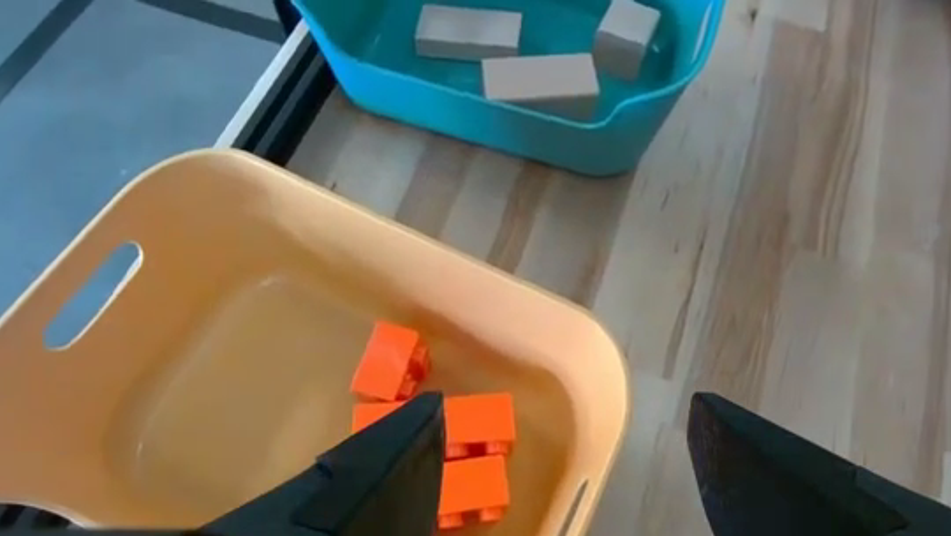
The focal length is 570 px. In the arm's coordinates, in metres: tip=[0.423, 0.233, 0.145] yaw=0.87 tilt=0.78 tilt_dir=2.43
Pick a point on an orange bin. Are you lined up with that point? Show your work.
Orange bin: at (222, 335)
Spot straight below the gripper: (547, 510)
Gap right in the picture ≈ -0.152 m
Gap up in the picture ≈ 0.079 m
Picture right, in the arm's axes = (cos(yaw), sin(yaw)) = (cos(0.87), sin(0.87)) = (0.645, 0.764)
Picture up, in the arm's axes = (-sin(yaw), cos(yaw)) = (-0.764, 0.645)
Move = gap right · picture right + gap up · picture up = -0.152 · (0.645, 0.764) + 0.079 · (-0.764, 0.645) = (-0.158, -0.065) m
Target = tip + move = (0.423, 0.233) + (-0.158, -0.065) = (0.265, 0.168) m
Distance to move = √((-0.158)² + (-0.065)²) = 0.171 m
Lined up (within 0.02 m)? 0.171 ≥ 0.02, so no
